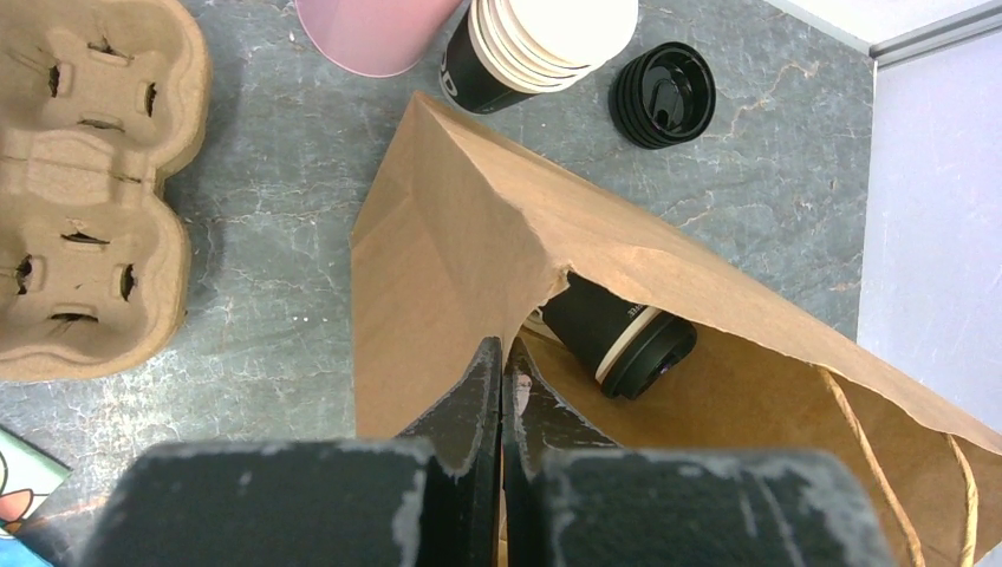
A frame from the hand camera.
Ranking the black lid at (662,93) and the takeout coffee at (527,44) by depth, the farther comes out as the black lid.
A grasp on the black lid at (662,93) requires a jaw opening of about 10 centimetres.
